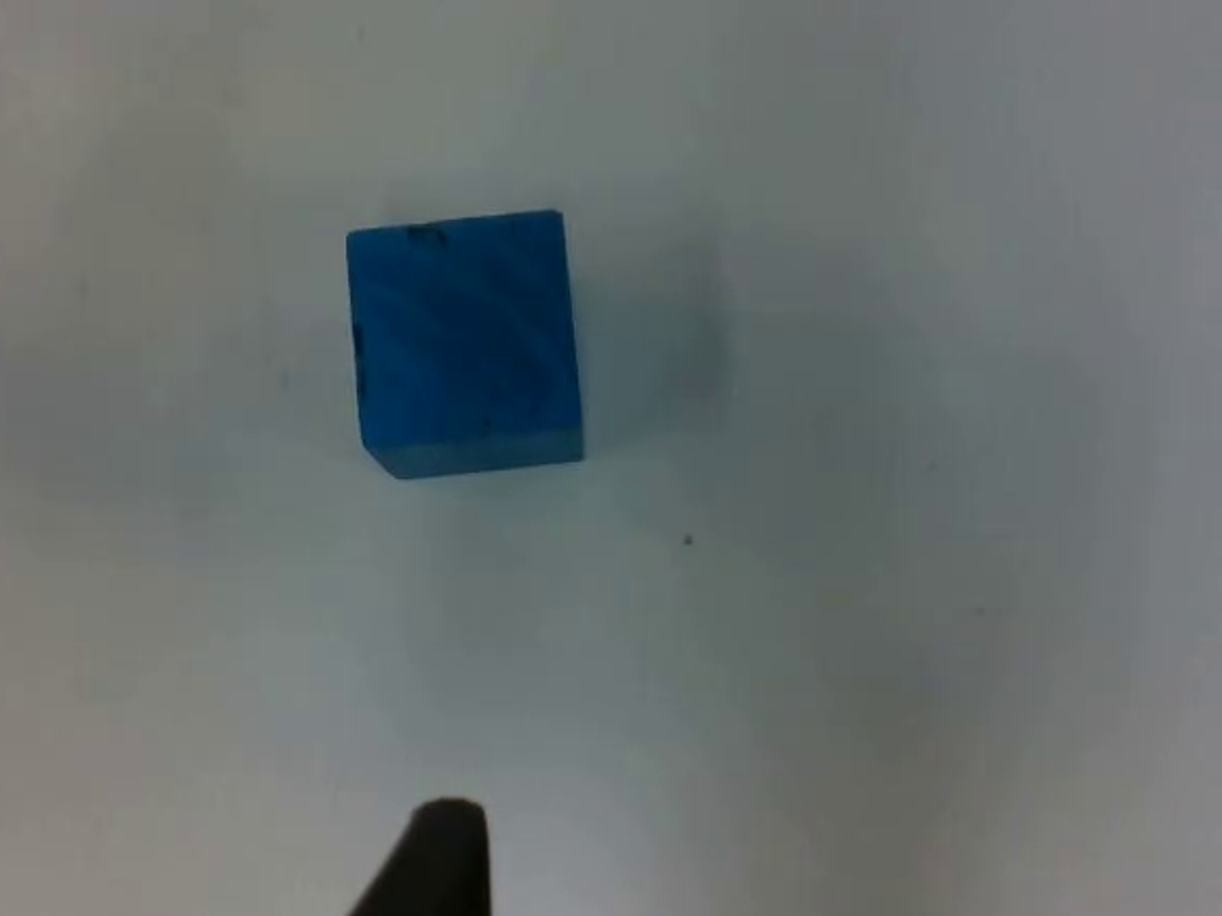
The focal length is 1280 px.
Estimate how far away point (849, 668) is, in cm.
32.5
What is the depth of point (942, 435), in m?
0.331
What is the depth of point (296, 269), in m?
0.345
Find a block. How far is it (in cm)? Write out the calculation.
Location: (459, 304)
Edge pixels: (355, 356), (573, 335)
Apparent size = √((573 - 355)² + (356 - 335)²) = 219 px
Real size ≈ 5.0 cm
Depth = focal length × real size / apparent size = 1280 × 5.0 / 219 = 29.2 cm
